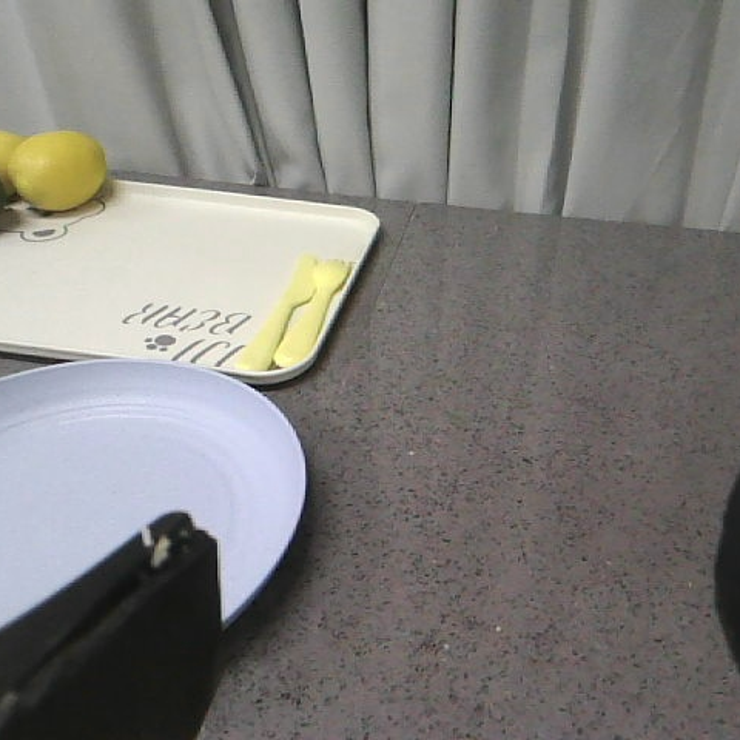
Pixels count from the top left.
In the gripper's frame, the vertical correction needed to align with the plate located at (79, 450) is 5.1 in down.
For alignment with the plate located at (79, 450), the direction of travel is left.
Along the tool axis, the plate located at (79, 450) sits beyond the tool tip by 10.9 in.
